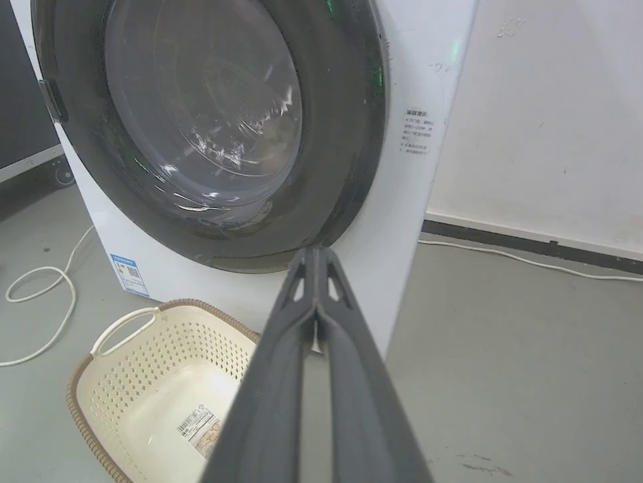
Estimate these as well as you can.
Operator: Looking at this photo, is the spot at <206, 229> or the spot at <345, 224> farther from where the picture was taken?
Robot: the spot at <206, 229>
Operator: Looking at this photo, is the spot at <5, 372> or the door at pixel <343, 133> farther from where the picture was taken?
Robot: the spot at <5, 372>
Operator: Looking at this photo, is the spot at <562, 174> or the spot at <585, 60> farther from where the picture was taken?
Robot: the spot at <562, 174>
Operator: Looking at this photo, is the spot at <427, 140> or the spot at <323, 240> farther from where the picture was taken?
Robot: the spot at <323, 240>
